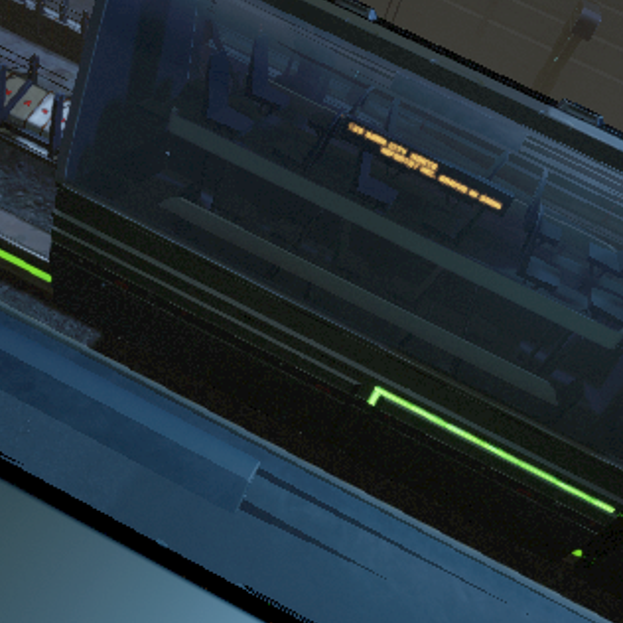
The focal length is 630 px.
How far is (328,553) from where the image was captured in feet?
29.4

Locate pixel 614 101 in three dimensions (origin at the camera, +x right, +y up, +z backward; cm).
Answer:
(1054, 731, -2079)

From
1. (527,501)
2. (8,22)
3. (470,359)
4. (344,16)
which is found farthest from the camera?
(8,22)

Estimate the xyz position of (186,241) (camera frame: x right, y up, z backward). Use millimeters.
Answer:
(-1511, 883, -7823)

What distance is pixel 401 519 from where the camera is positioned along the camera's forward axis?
974 centimetres

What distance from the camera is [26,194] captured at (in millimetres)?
11952

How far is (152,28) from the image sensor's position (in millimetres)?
7883

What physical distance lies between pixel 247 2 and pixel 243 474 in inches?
968

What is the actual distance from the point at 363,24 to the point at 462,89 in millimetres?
1296

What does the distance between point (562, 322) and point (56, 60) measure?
44.2ft

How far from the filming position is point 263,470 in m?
9.65

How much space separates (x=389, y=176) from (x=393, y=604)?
5759 mm

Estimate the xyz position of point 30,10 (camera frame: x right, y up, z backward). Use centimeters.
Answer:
(-661, 717, -1495)

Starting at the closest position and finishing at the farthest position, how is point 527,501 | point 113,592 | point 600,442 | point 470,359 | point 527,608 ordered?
point 113,592 < point 470,359 < point 527,501 < point 600,442 < point 527,608

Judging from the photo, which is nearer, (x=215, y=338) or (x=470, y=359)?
(x=470, y=359)

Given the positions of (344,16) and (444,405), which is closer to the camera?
(344,16)

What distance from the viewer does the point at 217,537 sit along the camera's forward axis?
341 inches

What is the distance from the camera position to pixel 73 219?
8173 mm

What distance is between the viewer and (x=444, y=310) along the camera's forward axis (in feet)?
32.3

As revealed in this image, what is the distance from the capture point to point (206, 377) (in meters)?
9.17

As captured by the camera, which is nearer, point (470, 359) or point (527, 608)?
point (470, 359)

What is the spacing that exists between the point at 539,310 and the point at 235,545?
5.01 m

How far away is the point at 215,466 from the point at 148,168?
824 cm
